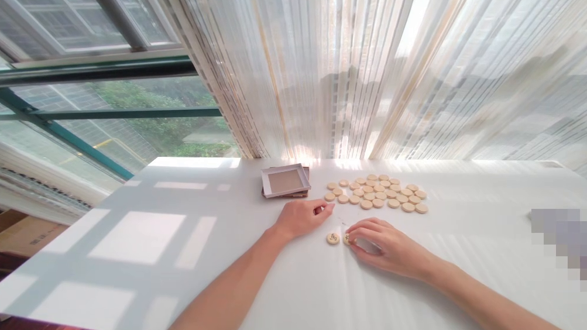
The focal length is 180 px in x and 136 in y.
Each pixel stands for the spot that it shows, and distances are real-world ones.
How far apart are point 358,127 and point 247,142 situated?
1.047 ft

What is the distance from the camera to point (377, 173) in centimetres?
49.8

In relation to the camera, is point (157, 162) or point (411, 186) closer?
point (411, 186)

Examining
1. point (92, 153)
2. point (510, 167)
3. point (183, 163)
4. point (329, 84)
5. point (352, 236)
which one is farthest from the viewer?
point (92, 153)

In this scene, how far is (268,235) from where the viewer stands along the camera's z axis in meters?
0.352

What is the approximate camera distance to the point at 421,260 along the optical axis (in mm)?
271

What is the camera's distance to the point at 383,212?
40.0cm

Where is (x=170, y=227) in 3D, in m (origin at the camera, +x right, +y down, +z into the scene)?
(-0.290, 0.194, 0.450)

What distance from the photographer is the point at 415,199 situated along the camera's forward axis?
1.354 feet

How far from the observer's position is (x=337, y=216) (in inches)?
16.06

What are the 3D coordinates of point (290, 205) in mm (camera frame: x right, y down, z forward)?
(-6, 112, 384)

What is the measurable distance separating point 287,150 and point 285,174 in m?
0.114

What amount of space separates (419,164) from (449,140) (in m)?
0.110

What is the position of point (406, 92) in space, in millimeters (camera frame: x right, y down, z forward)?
(224, -191, 348)

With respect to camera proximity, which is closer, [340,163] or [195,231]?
[195,231]

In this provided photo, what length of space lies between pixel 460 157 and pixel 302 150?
1.588ft

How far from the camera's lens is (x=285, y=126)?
1.539ft

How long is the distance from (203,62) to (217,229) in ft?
1.498

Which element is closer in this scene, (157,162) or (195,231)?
(195,231)

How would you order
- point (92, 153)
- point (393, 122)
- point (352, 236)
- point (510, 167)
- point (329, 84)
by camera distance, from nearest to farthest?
point (352, 236) → point (329, 84) → point (393, 122) → point (510, 167) → point (92, 153)

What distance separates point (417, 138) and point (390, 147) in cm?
7.4

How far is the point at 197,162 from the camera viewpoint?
0.662 m

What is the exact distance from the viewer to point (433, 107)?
365 mm
